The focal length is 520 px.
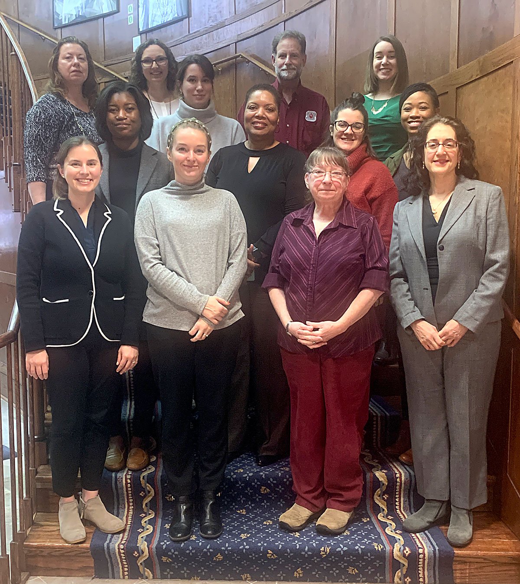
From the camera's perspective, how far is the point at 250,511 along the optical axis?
2035 mm

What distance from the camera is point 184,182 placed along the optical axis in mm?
1823

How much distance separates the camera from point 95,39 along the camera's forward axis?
3.38 metres

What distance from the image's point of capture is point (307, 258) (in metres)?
1.78

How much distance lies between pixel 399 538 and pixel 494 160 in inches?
59.1

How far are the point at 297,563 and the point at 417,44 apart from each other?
2496mm

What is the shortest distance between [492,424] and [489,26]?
1634mm

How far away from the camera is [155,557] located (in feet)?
6.12

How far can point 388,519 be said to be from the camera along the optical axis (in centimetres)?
198

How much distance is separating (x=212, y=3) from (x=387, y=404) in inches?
100

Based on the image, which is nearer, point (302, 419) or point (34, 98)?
point (302, 419)

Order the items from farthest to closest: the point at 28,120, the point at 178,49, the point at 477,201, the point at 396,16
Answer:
the point at 178,49
the point at 396,16
the point at 28,120
the point at 477,201

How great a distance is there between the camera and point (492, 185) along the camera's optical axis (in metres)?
1.81

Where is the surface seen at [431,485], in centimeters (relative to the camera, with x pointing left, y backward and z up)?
(-63, -190, -71)

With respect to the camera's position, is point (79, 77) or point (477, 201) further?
point (79, 77)

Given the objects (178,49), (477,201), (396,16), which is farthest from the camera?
(178,49)

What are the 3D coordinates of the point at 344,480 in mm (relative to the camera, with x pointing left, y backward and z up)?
(-306, -1872, -684)

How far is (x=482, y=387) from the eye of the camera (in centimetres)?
185

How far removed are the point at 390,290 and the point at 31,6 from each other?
127 inches

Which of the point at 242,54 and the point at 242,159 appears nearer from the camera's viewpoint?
the point at 242,159

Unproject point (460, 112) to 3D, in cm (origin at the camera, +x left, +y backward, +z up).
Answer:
(-91, -235, 82)

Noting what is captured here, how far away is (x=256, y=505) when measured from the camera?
206cm

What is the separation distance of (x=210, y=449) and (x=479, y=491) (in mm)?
991
